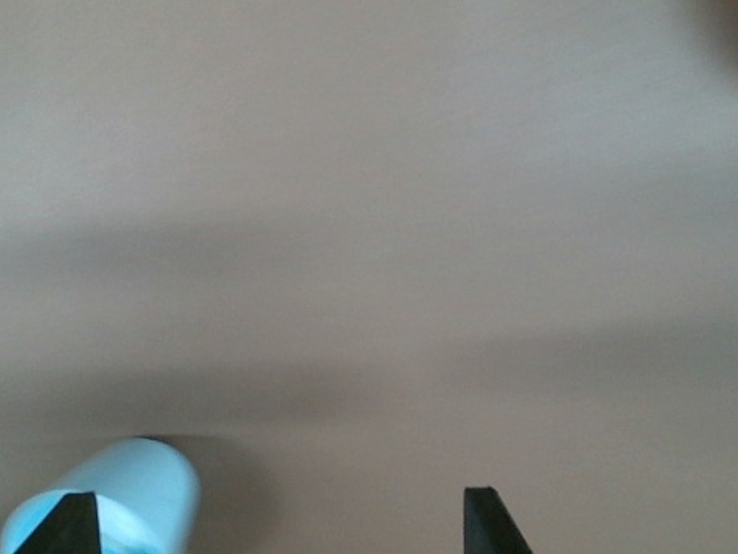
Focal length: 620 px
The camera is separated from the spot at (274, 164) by 0.323 m.
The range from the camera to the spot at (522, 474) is 0.351 m.
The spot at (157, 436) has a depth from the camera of 0.350 m.
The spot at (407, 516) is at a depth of 0.357 m.
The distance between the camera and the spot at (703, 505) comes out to 0.352 m.
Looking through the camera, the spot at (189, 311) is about 0.337 m away.
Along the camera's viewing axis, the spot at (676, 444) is 0.347 m out.
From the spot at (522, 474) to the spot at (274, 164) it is 0.218 m.
